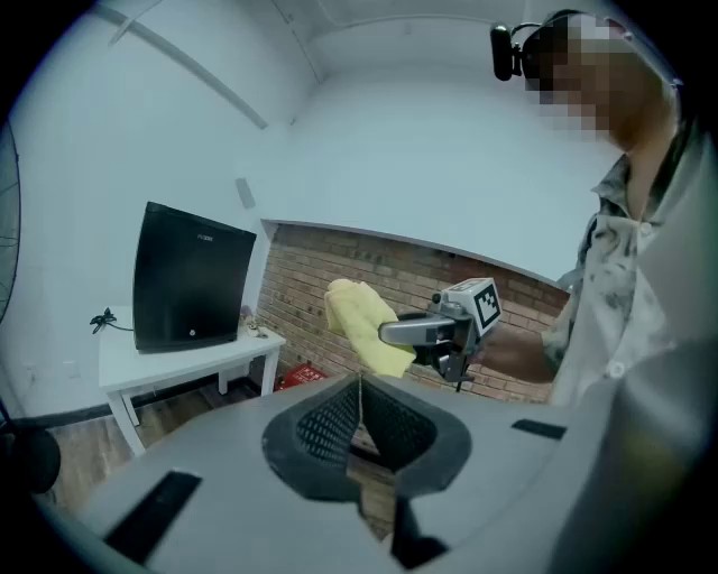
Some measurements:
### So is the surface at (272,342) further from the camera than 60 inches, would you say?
no

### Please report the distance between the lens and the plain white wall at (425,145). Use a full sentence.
Measured from the camera, the plain white wall at (425,145) is 29.4 inches away.

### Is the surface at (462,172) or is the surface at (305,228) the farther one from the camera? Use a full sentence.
For the surface at (462,172) versus the surface at (305,228), the deeper object is the surface at (305,228).

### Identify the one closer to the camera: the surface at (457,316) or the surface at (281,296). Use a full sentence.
From the camera's viewpoint, the closer of the surface at (457,316) and the surface at (281,296) is the surface at (457,316).

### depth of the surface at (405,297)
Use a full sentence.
By my estimate, the surface at (405,297) is 35.5 inches from the camera.

